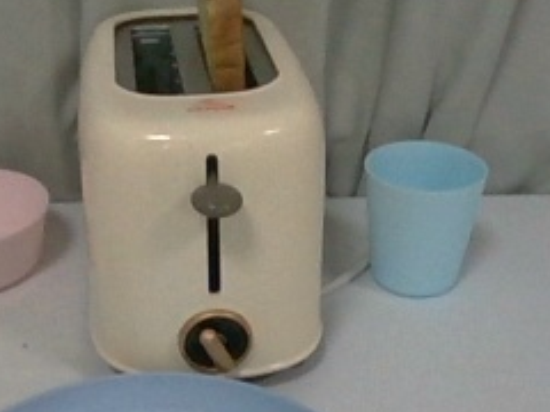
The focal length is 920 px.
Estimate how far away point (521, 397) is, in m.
0.512
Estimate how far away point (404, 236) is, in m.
0.576
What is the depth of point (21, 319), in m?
0.595
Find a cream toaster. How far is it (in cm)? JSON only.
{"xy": [202, 177], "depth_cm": 44.9}
